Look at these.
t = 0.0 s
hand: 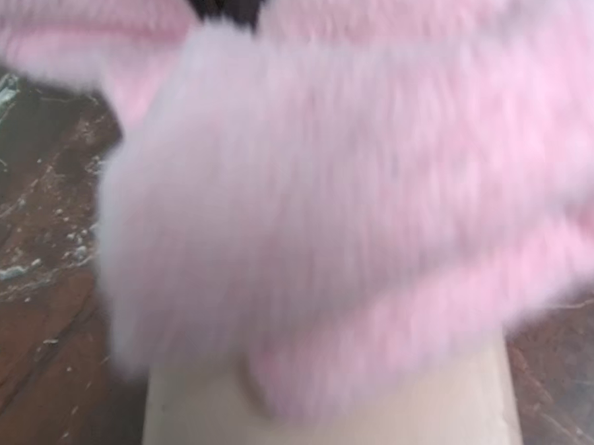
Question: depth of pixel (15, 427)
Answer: Around 13.3 centimeters.

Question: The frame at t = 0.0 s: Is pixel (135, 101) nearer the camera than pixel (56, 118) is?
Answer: Yep.

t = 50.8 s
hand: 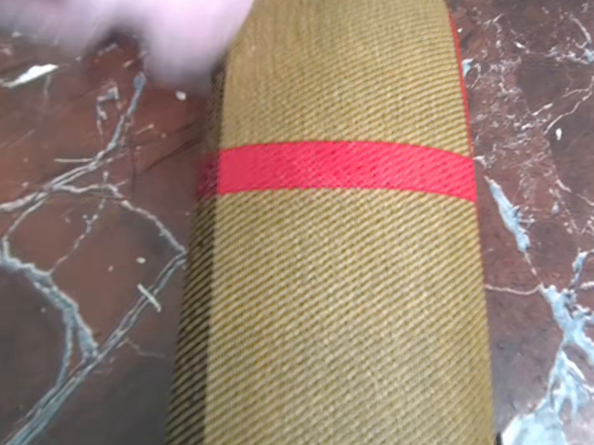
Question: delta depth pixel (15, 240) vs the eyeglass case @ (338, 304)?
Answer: Around 5.6 centimeters.

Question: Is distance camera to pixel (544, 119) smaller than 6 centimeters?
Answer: Nope.

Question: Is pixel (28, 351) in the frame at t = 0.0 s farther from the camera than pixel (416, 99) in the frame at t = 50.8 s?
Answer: Yep.

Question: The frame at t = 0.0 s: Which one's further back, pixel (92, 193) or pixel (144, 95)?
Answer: Pixel (92, 193).

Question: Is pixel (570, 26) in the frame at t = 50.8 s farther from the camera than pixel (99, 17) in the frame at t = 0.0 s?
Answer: Yep.

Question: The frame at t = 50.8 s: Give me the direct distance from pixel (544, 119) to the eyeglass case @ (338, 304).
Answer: Around 10.1 centimeters.

